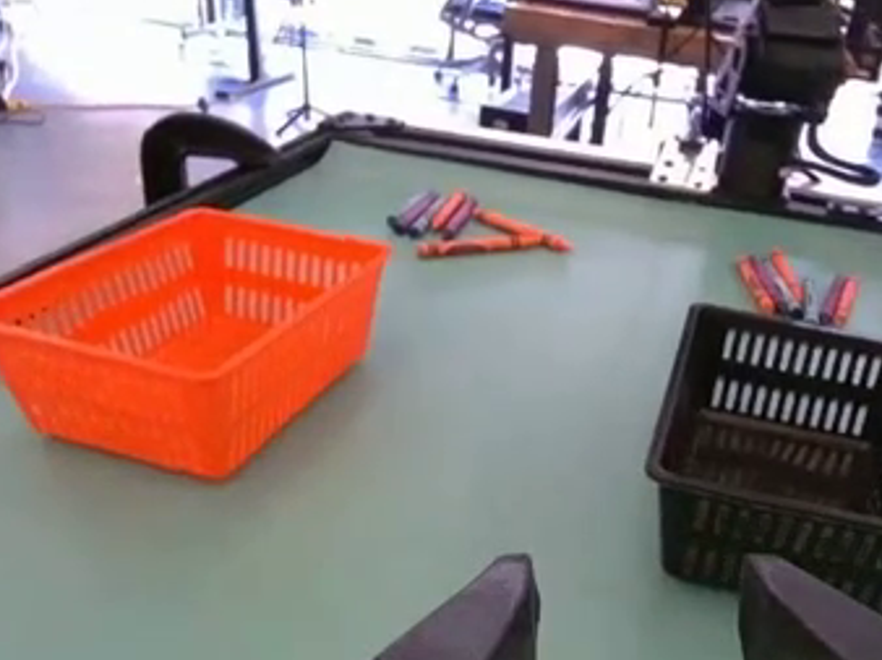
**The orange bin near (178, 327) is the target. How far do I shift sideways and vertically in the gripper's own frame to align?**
left 216 millimeters, down 38 millimeters

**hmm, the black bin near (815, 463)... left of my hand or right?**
right

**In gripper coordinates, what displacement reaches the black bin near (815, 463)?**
right 115 millimeters, down 96 millimeters, forward 299 millimeters

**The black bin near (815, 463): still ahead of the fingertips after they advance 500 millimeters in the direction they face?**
no

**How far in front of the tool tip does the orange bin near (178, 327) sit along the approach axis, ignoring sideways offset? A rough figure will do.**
348 millimeters

